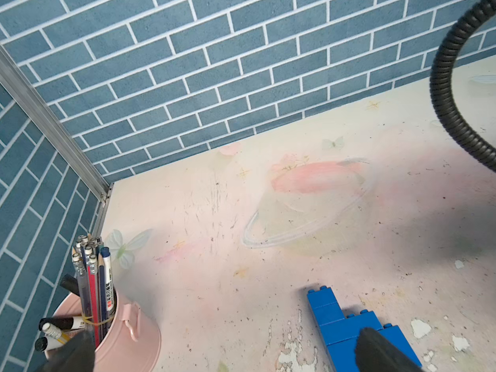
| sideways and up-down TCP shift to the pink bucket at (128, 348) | 114 mm left / 221 mm down |
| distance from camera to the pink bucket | 318 mm |
